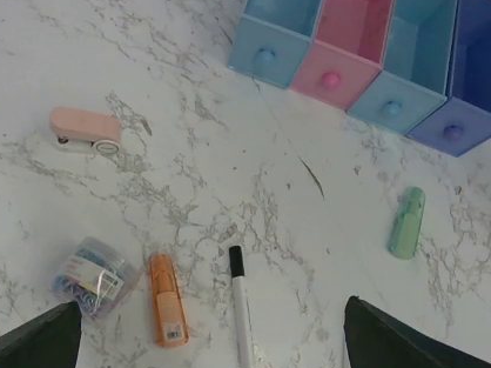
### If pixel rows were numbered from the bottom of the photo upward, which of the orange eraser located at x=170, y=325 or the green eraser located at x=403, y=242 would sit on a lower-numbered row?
the orange eraser

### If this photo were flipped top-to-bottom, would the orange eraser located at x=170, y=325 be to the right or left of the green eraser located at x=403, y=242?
left

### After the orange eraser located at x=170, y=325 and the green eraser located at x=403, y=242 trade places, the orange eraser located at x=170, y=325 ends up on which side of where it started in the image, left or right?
right

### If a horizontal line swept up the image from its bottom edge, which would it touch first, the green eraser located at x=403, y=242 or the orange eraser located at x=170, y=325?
the orange eraser

